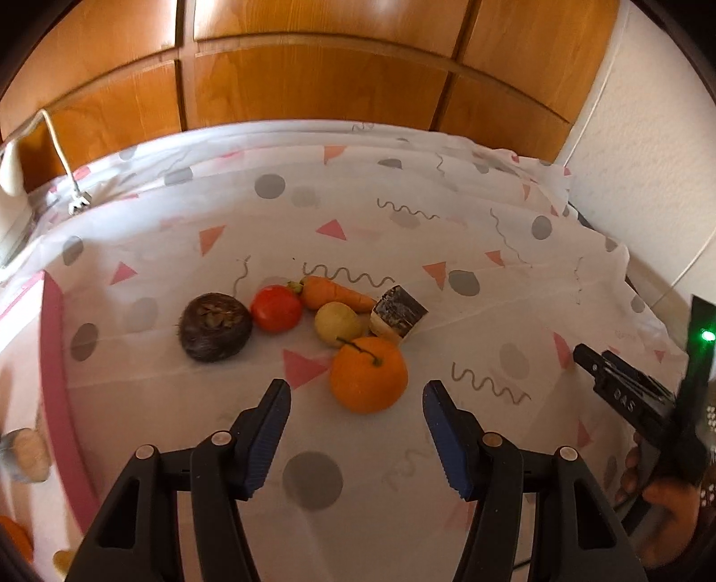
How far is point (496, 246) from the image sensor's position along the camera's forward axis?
0.264m

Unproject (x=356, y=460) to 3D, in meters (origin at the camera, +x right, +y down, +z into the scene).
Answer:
(0.000, 0.078, 0.129)

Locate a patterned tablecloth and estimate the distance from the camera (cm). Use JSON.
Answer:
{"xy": [403, 233], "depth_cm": 24.3}

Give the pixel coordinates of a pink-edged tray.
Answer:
[56,358]

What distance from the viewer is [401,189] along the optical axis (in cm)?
27.6

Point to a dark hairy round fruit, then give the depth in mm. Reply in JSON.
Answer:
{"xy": [216, 327], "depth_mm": 136}

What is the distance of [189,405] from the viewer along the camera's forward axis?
0.127m

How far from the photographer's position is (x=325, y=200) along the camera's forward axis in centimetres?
24.6

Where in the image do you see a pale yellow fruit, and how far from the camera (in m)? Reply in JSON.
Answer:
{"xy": [337, 323], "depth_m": 0.156}

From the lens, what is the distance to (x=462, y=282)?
21.9 cm

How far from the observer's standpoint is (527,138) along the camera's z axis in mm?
409

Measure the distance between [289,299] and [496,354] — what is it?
151 mm

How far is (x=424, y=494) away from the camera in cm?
12.1

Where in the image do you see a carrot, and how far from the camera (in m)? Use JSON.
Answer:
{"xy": [337, 293], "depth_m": 0.171}

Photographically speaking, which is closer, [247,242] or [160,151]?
[247,242]

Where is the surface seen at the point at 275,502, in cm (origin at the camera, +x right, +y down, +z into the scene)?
(-4.0, 9.5, 10.8)

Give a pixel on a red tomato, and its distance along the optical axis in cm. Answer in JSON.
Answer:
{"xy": [275, 308], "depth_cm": 15.3}

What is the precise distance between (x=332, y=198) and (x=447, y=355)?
178 millimetres

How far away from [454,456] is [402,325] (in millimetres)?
90

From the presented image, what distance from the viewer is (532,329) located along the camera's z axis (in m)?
0.205

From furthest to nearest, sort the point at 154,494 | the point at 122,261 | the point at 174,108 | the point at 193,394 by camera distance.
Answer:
the point at 174,108
the point at 122,261
the point at 193,394
the point at 154,494

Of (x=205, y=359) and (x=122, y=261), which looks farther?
(x=122, y=261)

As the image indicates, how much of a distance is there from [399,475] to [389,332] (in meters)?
0.081
